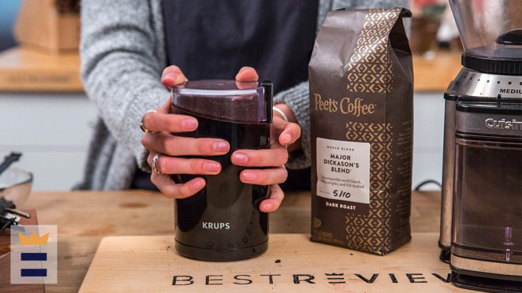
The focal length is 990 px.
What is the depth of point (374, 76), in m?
0.97
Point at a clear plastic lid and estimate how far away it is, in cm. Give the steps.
Pixel: (225, 100)
Endpoints: (172, 95), (271, 103)
Size in pixels = √((271 - 172)² + (103 - 95)²) = 99 px
Physical size ≈ 9.5 cm
Distance = focal length · physical size / size in pixels = 990 · 9.5 / 99 = 95.0 cm
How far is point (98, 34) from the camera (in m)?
1.32
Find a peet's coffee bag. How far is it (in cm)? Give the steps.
Pixel: (361, 129)
Endpoints: (361, 249), (362, 10)
Size in pixels = √((362 - 361)² + (249 - 10)²) = 239 px
Physical size ≈ 24.1 cm
Distance = focal length · physical size / size in pixels = 990 · 24.1 / 239 = 99.8 cm
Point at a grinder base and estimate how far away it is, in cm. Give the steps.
Pixel: (220, 252)
Endpoints: (177, 252), (265, 251)
Size in pixels = √((265 - 177)² + (252 - 251)²) = 88 px
Physical size ≈ 8.8 cm
Distance = focal length · physical size / size in pixels = 990 · 8.8 / 88 = 99.0 cm
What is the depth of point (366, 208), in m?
0.99
